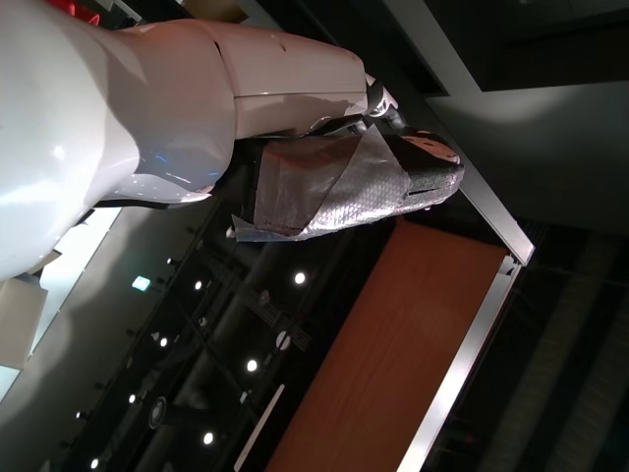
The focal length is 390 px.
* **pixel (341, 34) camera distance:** 0.318 m
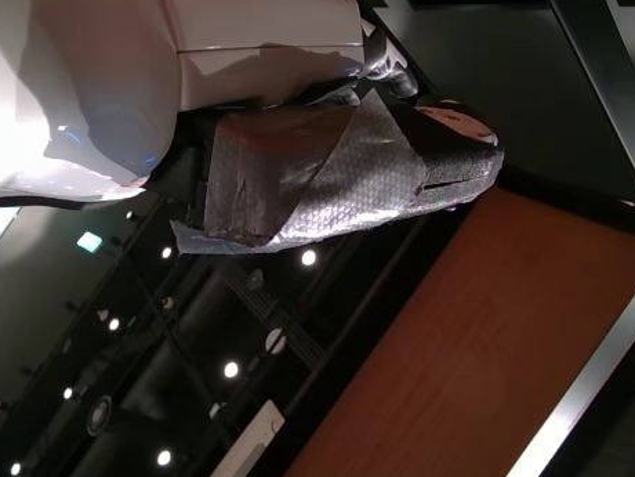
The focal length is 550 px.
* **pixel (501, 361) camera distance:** 0.616 m
